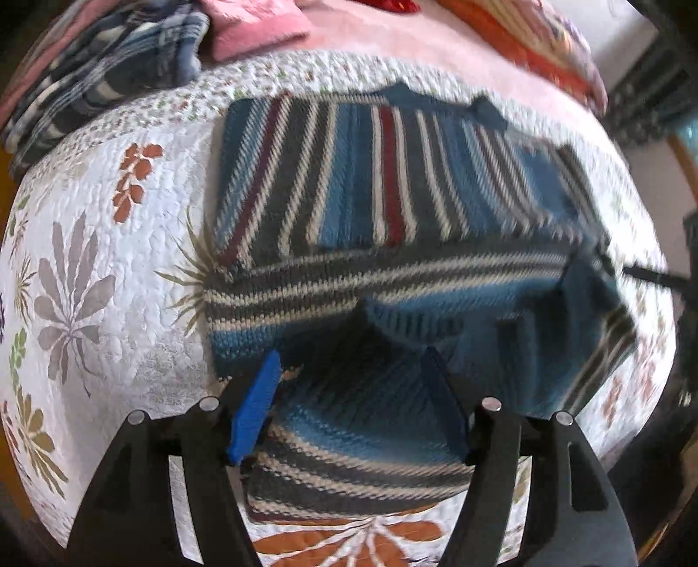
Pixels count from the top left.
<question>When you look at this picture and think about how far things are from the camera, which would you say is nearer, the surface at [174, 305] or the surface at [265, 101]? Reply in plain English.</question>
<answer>Pretty sure it's the surface at [174, 305].</answer>
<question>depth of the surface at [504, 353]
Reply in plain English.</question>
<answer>About 18.5 centimetres from the camera.</answer>
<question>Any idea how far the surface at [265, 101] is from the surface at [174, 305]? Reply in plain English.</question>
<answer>I'd say 20.4 centimetres.</answer>
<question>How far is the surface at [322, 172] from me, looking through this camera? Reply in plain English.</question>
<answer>The camera is 20.3 centimetres from the surface at [322, 172].</answer>
